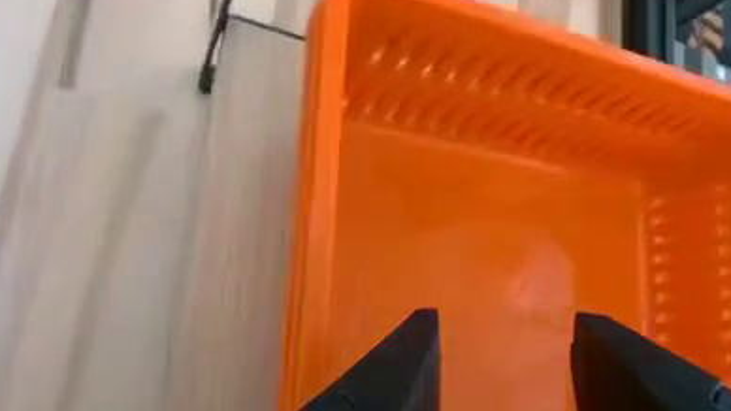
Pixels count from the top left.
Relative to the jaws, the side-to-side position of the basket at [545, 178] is 2 cm right.
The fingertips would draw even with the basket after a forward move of 12 cm.
